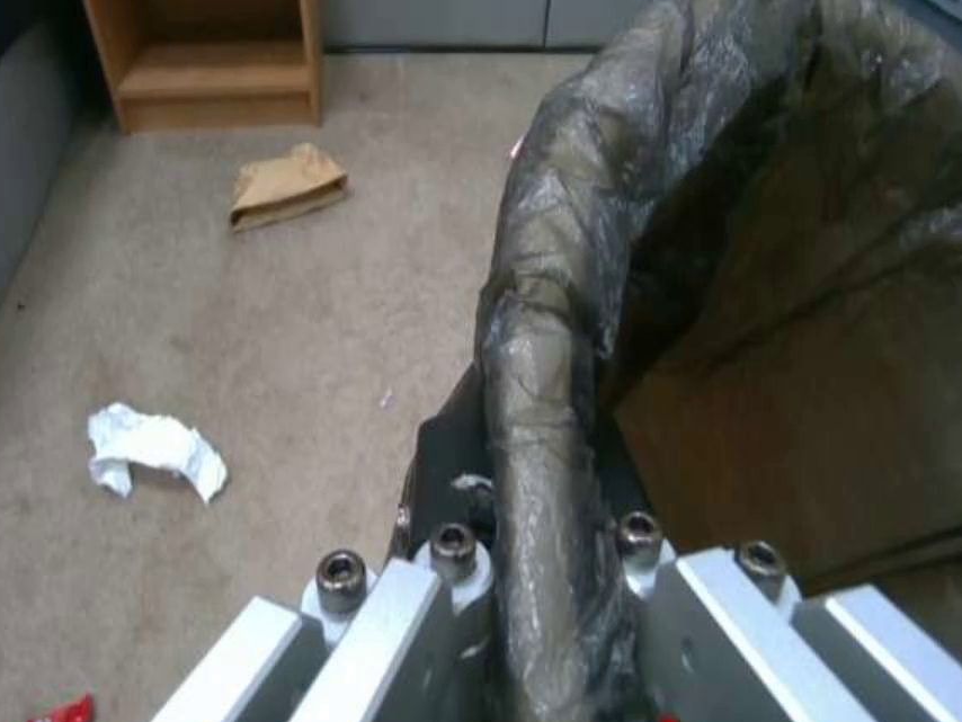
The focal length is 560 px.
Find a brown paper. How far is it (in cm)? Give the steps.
Pixel: (281, 188)
Endpoints: (234, 201), (339, 166)
Span in pixels = sqrt((339 - 234)**2 + (201 - 166)**2) = 111 px
Physical span ~ 17.8 cm
Depth = focal length * physical span / span in pixels = 560 * 17.8 / 111 = 89.8 cm
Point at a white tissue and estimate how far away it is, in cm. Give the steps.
Pixel: (127, 436)
Endpoints: (95, 448), (220, 456)
Span in pixels = sqrt((220 - 95)**2 + (456 - 448)**2) = 125 px
Physical span ~ 14.2 cm
Depth = focal length * physical span / span in pixels = 560 * 14.2 / 125 = 63.6 cm
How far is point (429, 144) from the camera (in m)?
1.083
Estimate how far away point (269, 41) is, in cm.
119.6
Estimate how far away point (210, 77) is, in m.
1.085
